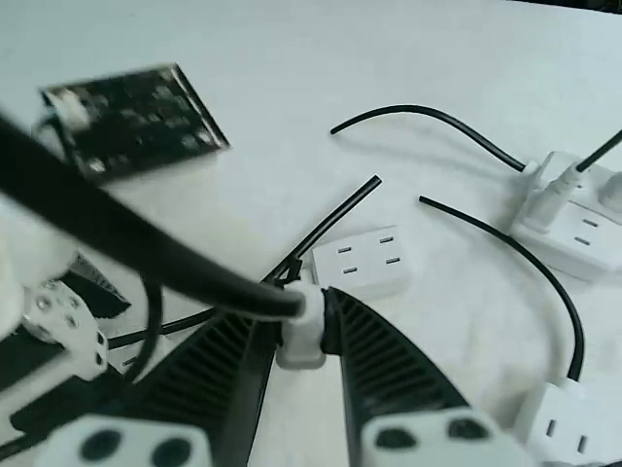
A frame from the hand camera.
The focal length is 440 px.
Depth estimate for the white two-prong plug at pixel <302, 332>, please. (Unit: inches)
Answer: Estimated at 4.8 inches.
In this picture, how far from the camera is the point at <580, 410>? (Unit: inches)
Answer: About 7.7 inches.
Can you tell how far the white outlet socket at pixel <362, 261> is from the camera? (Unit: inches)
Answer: Approximately 9.4 inches.
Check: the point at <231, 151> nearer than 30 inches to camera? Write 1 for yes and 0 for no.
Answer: 1
